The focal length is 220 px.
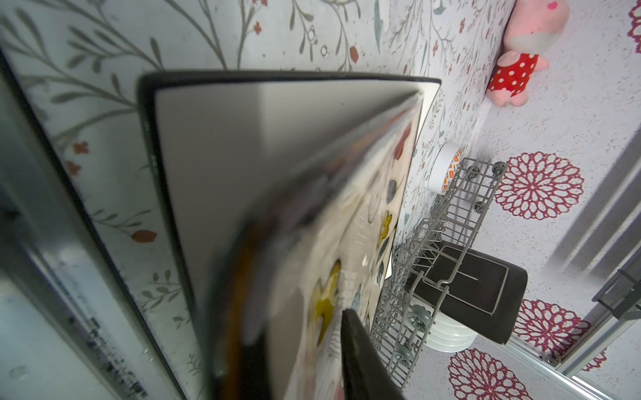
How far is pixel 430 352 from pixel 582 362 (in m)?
0.368

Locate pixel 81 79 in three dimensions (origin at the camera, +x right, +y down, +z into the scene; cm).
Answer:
(-7.2, -3.3, 6.8)

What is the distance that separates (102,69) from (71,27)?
1.0 cm

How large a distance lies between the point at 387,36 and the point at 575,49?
57.9cm

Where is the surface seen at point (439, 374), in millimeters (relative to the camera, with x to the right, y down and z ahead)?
(357, 494, 656)

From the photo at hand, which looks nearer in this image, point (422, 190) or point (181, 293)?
point (181, 293)

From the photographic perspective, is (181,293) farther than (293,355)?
No

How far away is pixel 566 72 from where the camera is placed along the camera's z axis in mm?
478

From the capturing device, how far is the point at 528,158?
0.566 metres

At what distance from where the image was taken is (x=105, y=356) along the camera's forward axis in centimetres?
10.0

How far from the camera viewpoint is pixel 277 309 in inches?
4.85

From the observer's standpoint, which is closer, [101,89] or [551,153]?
[101,89]

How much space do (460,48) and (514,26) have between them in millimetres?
257

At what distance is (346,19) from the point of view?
138 mm

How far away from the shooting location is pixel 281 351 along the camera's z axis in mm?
70

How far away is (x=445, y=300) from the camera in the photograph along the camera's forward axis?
47.7 centimetres

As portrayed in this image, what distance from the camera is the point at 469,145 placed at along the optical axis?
2.081 feet
